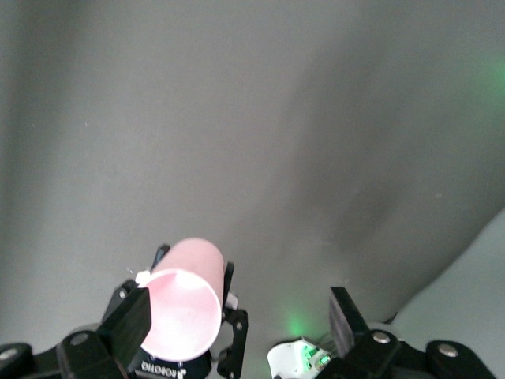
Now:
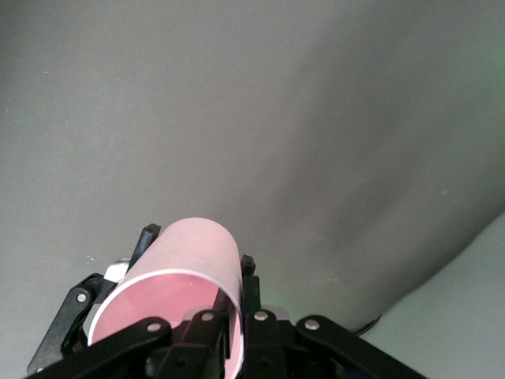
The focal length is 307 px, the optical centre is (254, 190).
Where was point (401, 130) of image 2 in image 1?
[388, 143]
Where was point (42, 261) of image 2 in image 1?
[91, 275]
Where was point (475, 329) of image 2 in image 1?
[479, 323]
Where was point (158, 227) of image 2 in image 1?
[168, 246]
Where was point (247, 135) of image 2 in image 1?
[250, 159]
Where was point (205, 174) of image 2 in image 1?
[218, 195]
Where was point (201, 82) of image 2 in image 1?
[208, 119]
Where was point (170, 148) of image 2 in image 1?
[187, 175]
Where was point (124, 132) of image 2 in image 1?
[149, 165]
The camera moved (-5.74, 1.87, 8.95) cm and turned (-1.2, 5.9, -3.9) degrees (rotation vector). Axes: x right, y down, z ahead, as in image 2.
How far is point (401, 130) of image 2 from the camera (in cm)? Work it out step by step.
Same point in image 1: (388, 143)
Lens distortion: small
Without the rotation = (388, 143) rotated by (1.2, -5.9, 3.9) degrees = (355, 146)
Shift in x = 355 - 401 = -46 px
Pixels from centre = 355 - 254 = 101 px
Depth = (focal length * move right - pixels from centre * move ahead) / shift = (307 * (-5.74) - 101 * 8.95) / (-46) = (-1762.18 - 903.95) / (-46) = -2666.13 / (-46) = 58.0 cm
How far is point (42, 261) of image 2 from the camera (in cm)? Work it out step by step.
Same point in image 1: (91, 275)
Lens distortion: small
Without the rotation = (91, 275) rotated by (1.2, -5.9, 3.9) degrees = (43, 260)
Shift in x = 43 - 42 = 1 px, too small to triangulate
Depth: about 67.0 cm
